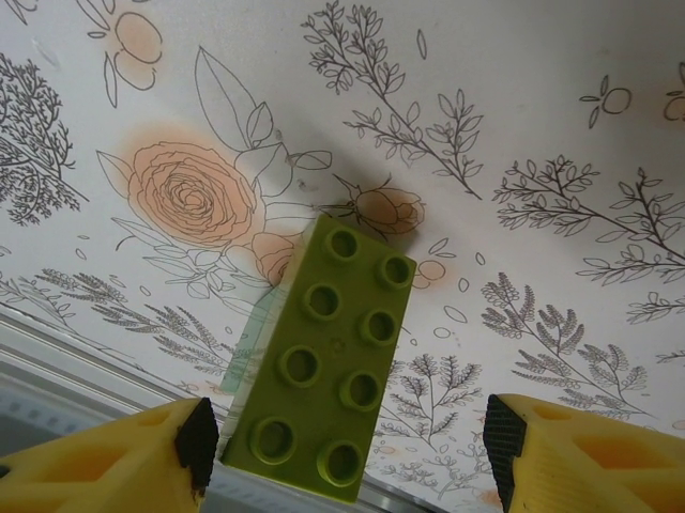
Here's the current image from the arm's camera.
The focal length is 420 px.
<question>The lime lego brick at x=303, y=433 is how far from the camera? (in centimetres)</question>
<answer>Roughly 9.1 centimetres.</answer>
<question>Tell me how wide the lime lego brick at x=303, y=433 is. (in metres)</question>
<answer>I'd put it at 0.030 metres.</answer>
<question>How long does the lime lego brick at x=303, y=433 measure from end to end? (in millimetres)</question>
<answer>I'd say 59 millimetres.</answer>
